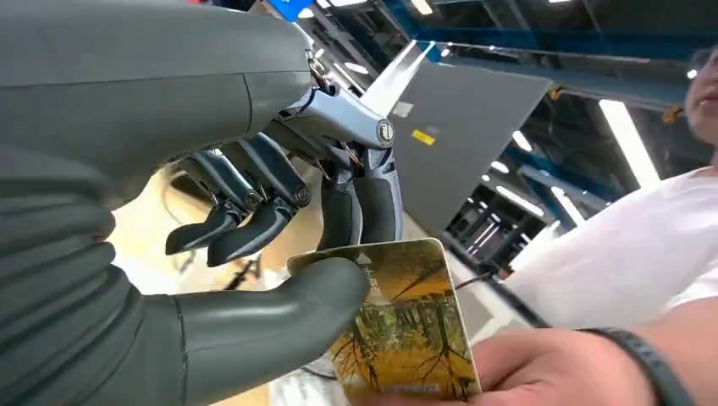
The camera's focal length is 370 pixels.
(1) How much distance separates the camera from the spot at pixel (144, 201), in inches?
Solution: approx. 21.6 in
